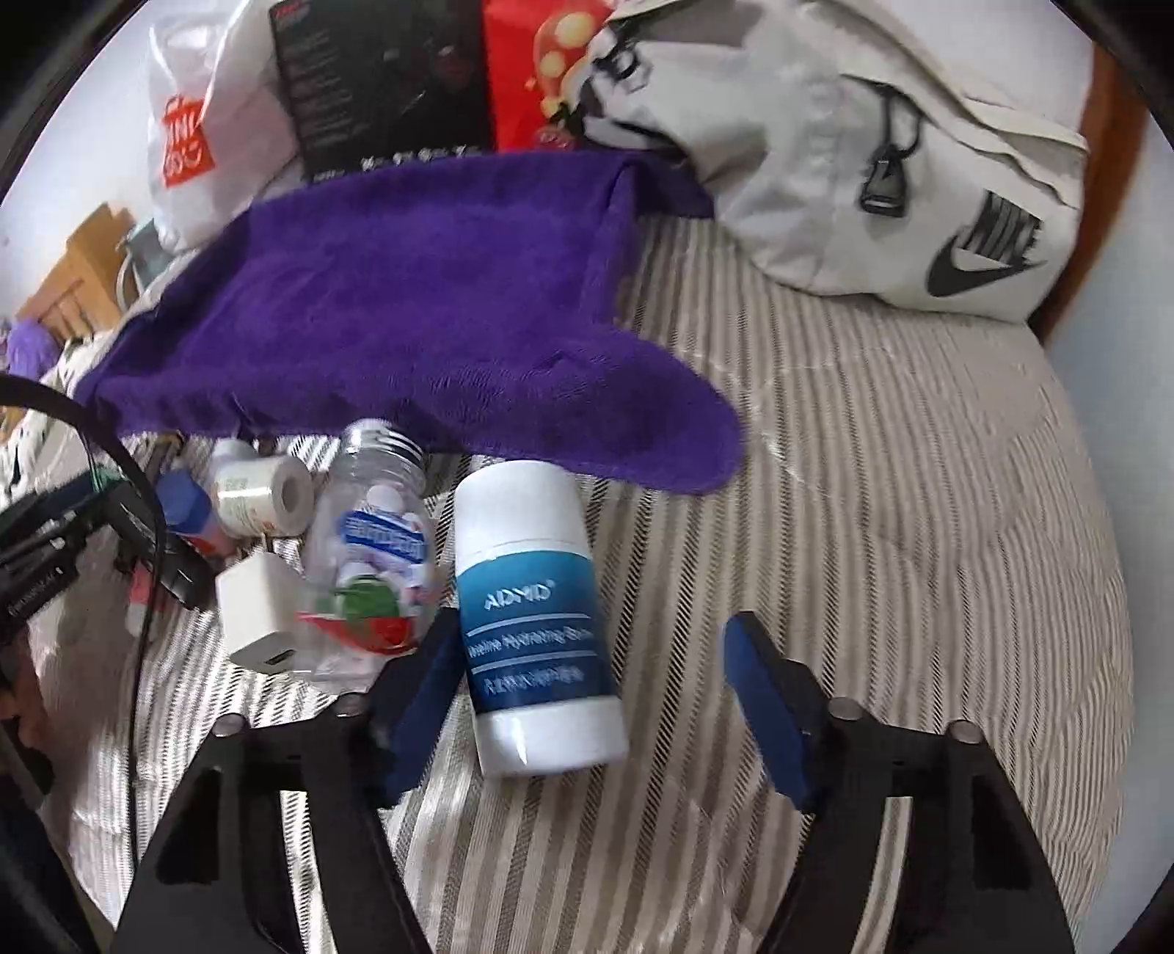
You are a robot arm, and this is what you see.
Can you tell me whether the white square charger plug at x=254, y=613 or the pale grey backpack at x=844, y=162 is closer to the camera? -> The white square charger plug sits closer.
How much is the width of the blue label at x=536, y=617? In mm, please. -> I'd put it at 31 mm.
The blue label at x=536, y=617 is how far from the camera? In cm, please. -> 9.6 cm.
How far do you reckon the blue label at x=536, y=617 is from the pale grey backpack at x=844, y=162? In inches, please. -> approx 8.4 in
